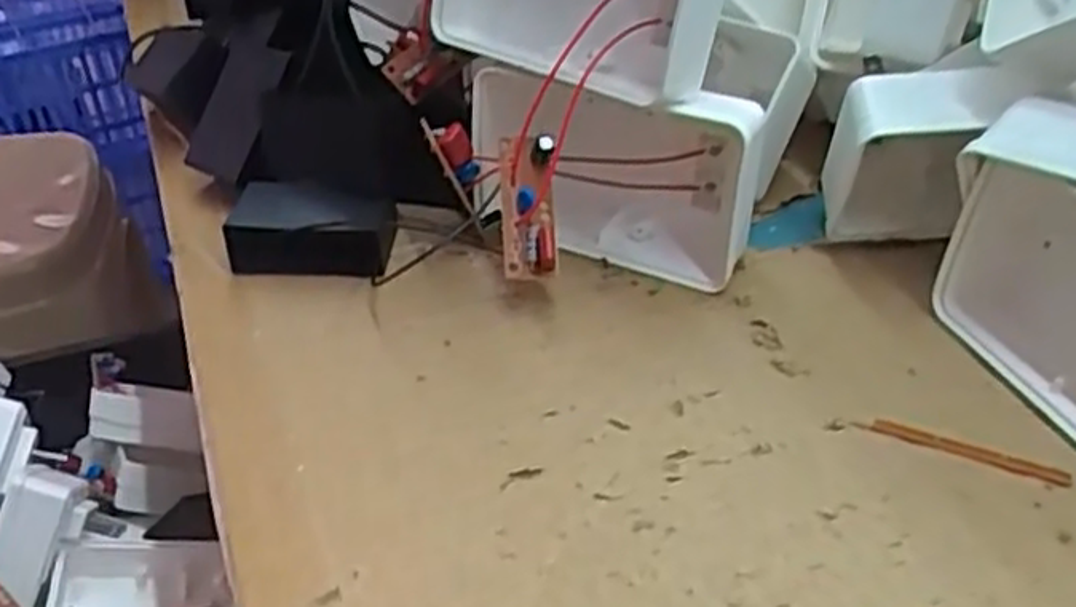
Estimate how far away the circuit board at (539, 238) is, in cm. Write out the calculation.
Edge pixels: (528, 137), (538, 278)
Real size ≈ 4.2 cm
Apparent size = sqrt((538 - 528)^2 + (278 - 137)^2) = 141 px
Focal length ≈ 1050 px
Distance = focal length * real size / apparent size = 1050 * 4.2 / 141 = 31.3 cm
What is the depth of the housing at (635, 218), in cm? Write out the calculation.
Edge pixels: (473, 149), (755, 186)
Real size ≈ 8.8 cm
Apparent size = sqrt((755 - 473)^2 + (186 - 149)^2) = 284 px
Distance = focal length * real size / apparent size = 1050 * 8.8 / 284 = 32.5 cm
